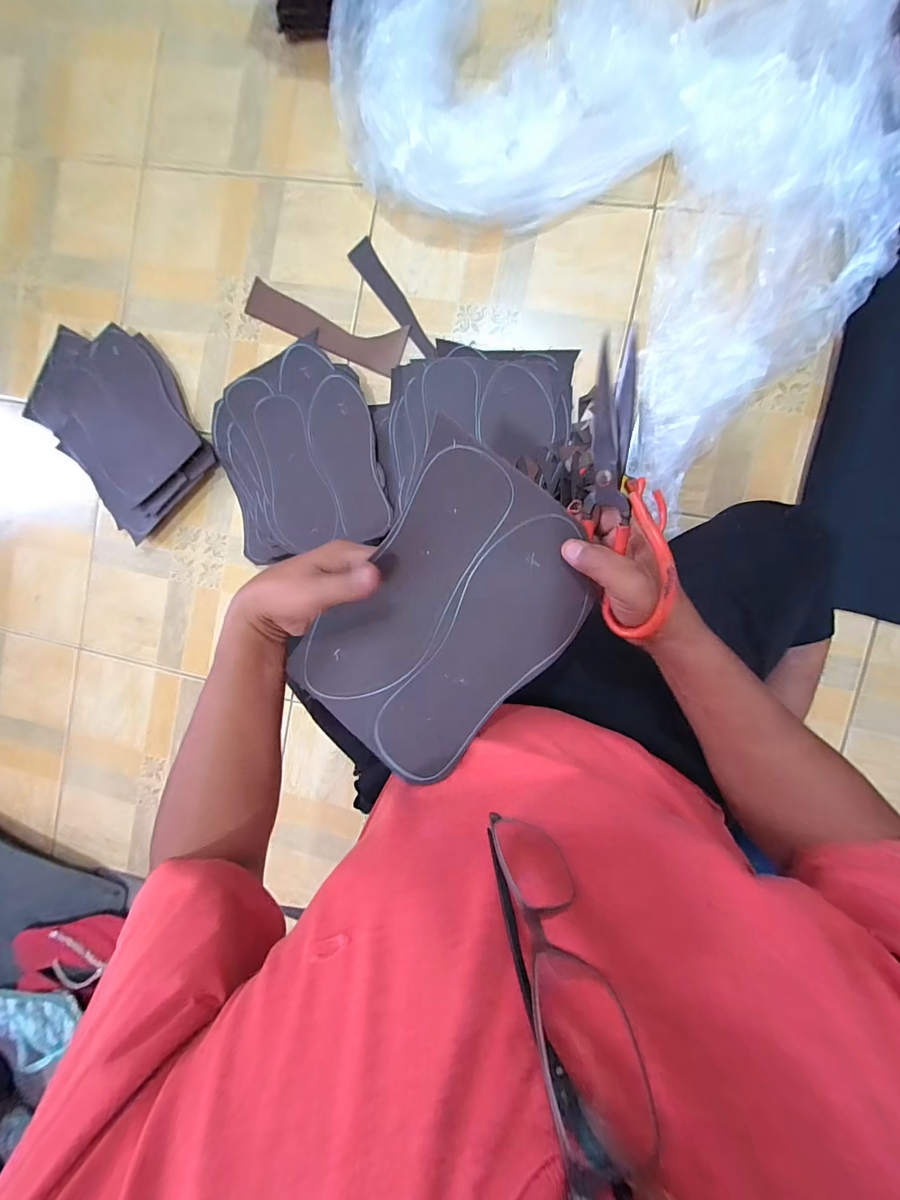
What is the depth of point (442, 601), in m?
0.320
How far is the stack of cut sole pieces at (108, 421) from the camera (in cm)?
67.0
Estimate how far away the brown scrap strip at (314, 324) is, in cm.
63.5
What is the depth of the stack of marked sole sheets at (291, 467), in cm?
62.9
